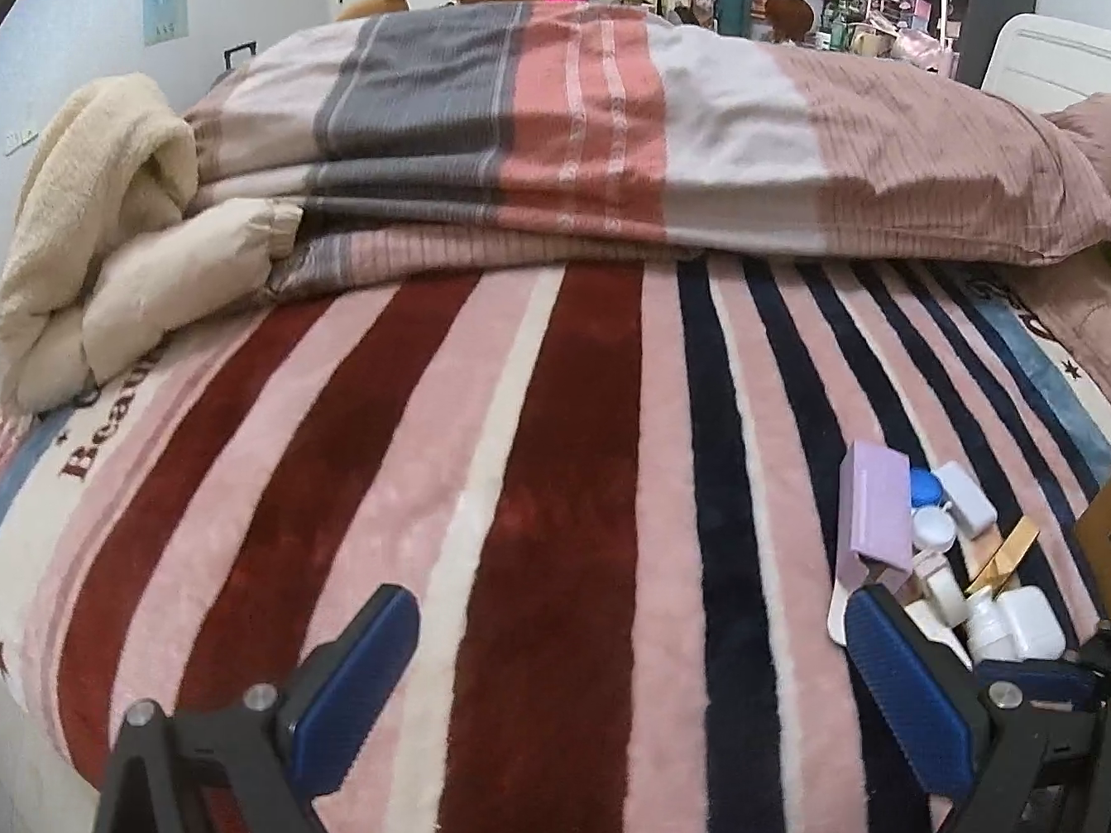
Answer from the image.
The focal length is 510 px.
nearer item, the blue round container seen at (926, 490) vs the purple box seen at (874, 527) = The purple box
